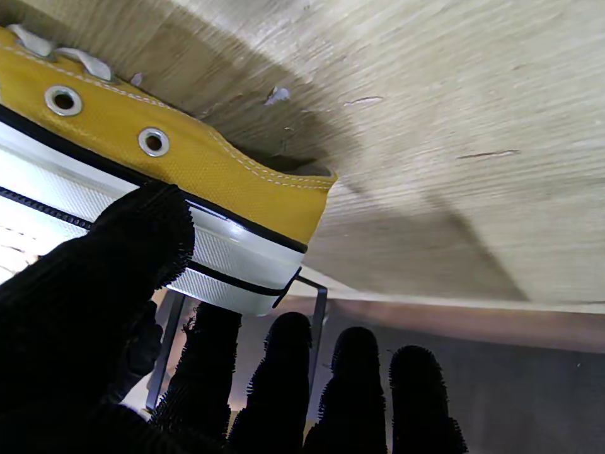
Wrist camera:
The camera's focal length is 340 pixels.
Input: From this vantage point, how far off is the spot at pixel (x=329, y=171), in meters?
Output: Maybe 0.16 m.
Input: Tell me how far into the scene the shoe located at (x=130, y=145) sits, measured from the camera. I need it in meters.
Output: It's 0.11 m away.
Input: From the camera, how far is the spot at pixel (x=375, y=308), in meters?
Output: 0.45 m, roughly.
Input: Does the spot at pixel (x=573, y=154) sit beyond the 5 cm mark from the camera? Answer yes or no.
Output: yes
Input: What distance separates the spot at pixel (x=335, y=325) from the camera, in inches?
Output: I'd say 19 in.
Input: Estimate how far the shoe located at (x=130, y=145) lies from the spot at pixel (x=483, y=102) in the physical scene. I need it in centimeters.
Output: 11 cm or so.
